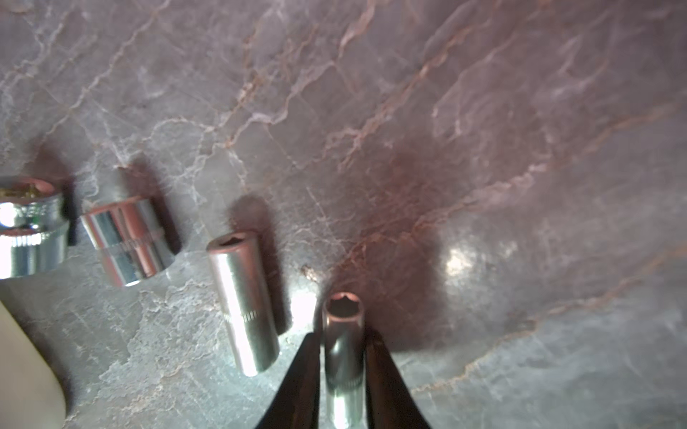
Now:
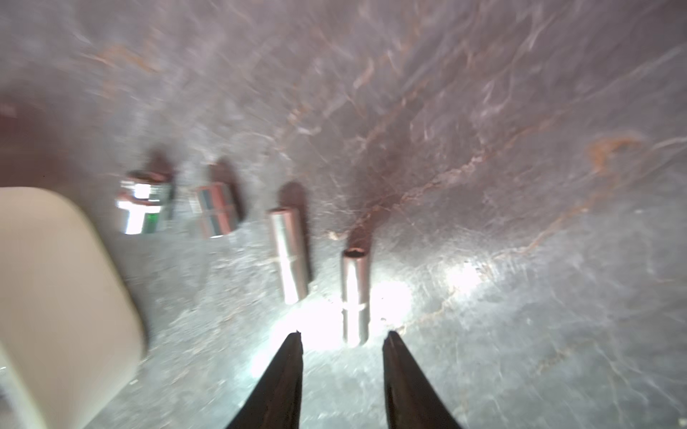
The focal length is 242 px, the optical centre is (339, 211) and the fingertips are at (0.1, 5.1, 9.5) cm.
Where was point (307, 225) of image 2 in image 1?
[274, 258]
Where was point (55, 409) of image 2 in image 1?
out of view
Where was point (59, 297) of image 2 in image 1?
out of view
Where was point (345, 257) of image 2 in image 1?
[330, 314]
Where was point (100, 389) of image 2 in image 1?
out of view
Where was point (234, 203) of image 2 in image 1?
[162, 228]
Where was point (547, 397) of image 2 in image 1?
out of view
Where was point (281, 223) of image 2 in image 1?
[230, 266]
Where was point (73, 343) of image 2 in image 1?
out of view
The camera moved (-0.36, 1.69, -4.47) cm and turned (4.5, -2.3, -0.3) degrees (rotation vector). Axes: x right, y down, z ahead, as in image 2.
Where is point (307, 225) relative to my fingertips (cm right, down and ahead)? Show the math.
Same point in image 1: (274, 258)
Lens distortion: small
With the camera's turn undone = (274, 258) rotated by (-4.5, 2.3, 0.3) degrees = (283, 277)
Disparity in y = 277 - 225 = 52 px
Pixels from centre = 277 - 211 = 66 px
Depth = (focal length × move down - pixels from centre × move ahead) / disparity = (242 × 1.69 - 66 × (-4.47)) / 52 = (408.98 - (-295.02)) / 52 = 704 / 52 = 13.5 cm
Right of the camera = (x - centre x) × depth / focal length = (307 - 339) × 13.5 / 242 = -1.8 cm
Down from the camera = (y - centre y) × depth / focal length = (225 - 211) × 13.5 / 242 = 0.8 cm
From the fingertips = (right, down, depth) - fingertips = (-1.8, 0.8, 13.5) - (0.1, 5.1, 9.5) = (-1.9, -4.3, 4.0) cm
Between the fingers? no
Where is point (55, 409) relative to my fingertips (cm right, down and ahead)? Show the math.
Same point in image 1: out of view, so can't triangulate
Depth by eye ≈ 11.1 cm
Right of the camera ≈ -13.1 cm
Down from the camera ≈ 8.6 cm
From the fingertips = (right, down, depth) - fingertips = (-13.1, 8.6, 11.1) - (0.1, 5.1, 9.5) = (-13.2, 3.5, 1.6) cm
Between the fingers? no
